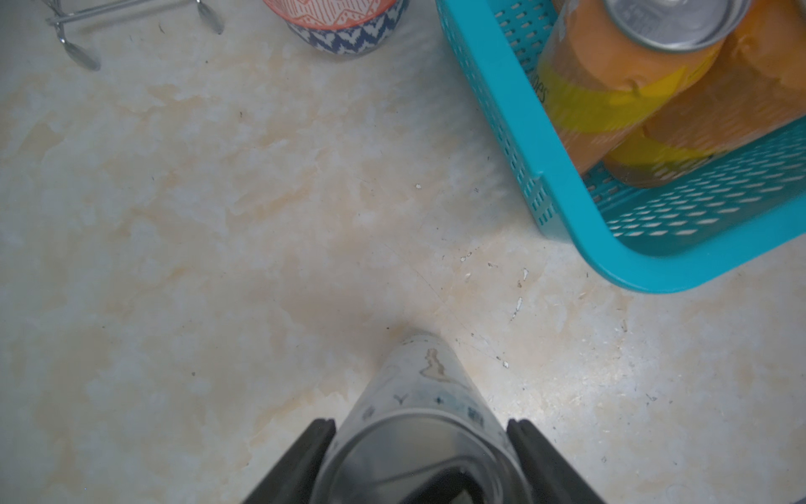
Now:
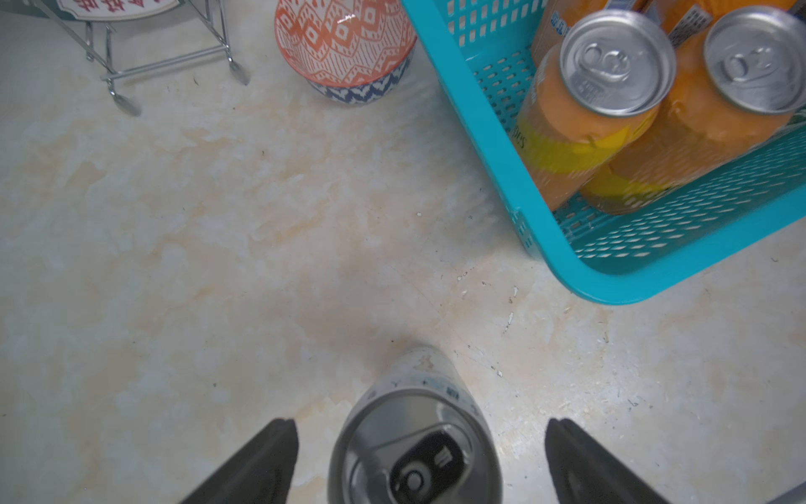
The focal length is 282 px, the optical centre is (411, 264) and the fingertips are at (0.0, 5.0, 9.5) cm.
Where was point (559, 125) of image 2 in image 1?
[595, 68]
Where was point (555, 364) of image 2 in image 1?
[567, 355]
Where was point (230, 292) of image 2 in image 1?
[207, 273]
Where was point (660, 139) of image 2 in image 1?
[714, 90]
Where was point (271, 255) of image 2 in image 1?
[253, 231]
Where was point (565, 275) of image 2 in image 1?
[593, 254]
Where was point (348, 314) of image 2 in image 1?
[338, 298]
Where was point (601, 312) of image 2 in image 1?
[620, 298]
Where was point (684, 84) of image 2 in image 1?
[758, 12]
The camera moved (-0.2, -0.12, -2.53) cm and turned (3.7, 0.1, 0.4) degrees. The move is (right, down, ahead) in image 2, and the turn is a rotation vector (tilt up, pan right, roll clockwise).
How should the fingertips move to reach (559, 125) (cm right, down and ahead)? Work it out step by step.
Same point in image 1: (595, 68)
Lens distortion: small
With the camera's turn undone = (595, 68) rotated by (-3.7, -0.1, -0.4) degrees = (586, 93)
Disparity in y = 93 - 125 = -32 px
Pixels from centre = 93 - 264 = -171 px
Depth = (focal length · move down - pixels from centre · move ahead) / disparity = (282 · (-0.12) - (-171) · (-2.53)) / (-32) = (-33.84 - 432.63) / (-32) = -466.47 / (-32) = 14.6 cm
Right of the camera ≈ 7.7 cm
Down from the camera ≈ -6.7 cm
From the fingertips = (right, down, depth) - fingertips = (7.7, -6.7, 14.6) - (0.0, 5.0, 9.5) = (7.7, -11.7, 5.1) cm
Is that point where the fingertips would close? no
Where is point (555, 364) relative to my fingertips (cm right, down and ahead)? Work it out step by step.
Same point in image 1: (567, 355)
Lens distortion: small
With the camera's turn undone = (567, 355) rotated by (-3.7, -0.1, -0.4) degrees = (571, 374)
Disparity in x = 571 - 555 = 16 px
Pixels from centre = 571 - 411 = 160 px
Depth = (focal length · move right - pixels from centre · move ahead) / disparity = (282 · (-0.2) - 160 · (-2.53)) / 16 = (-56.4 - (-404.8)) / 16 = 348.4 / 16 = 21.8 cm
Right of the camera ≈ 11.1 cm
Down from the camera ≈ 7.2 cm
From the fingertips = (right, down, depth) - fingertips = (11.1, 7.2, 21.8) - (0.0, 5.0, 9.5) = (11.1, 2.2, 12.3) cm
Is that point where the fingertips would close? no
